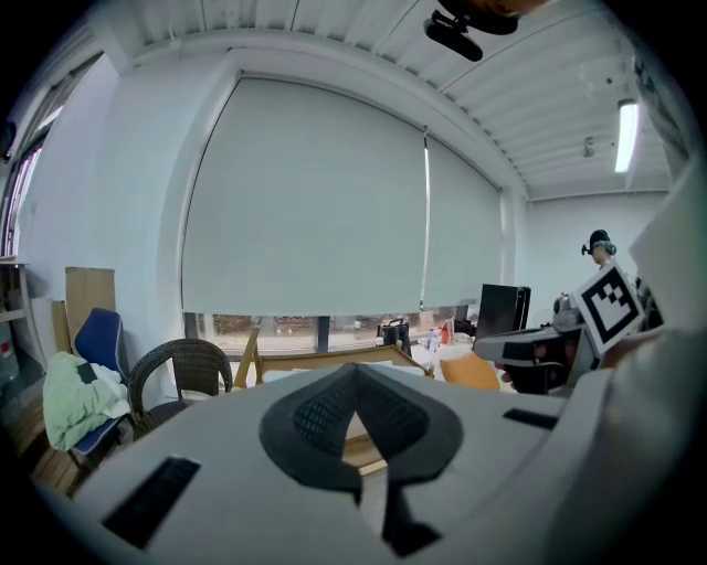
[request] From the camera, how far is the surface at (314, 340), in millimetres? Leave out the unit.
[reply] 1251
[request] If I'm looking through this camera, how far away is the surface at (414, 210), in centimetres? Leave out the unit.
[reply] 129.7
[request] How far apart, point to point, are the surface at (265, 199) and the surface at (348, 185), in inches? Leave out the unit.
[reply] 21.8
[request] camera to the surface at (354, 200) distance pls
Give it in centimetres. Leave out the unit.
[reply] 108.7
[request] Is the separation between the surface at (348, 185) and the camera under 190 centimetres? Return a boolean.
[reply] true
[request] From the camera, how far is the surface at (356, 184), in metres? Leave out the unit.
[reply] 1.083
